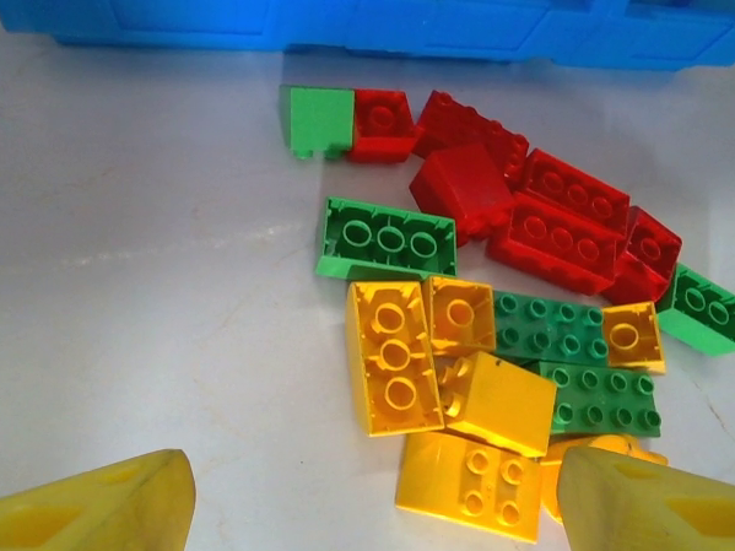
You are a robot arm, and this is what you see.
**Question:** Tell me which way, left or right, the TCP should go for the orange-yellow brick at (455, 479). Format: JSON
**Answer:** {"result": "right"}

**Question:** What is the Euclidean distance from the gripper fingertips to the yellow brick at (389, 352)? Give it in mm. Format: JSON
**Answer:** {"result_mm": 111}

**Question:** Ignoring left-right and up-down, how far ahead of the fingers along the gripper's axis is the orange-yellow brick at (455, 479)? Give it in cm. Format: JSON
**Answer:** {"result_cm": 7.2}

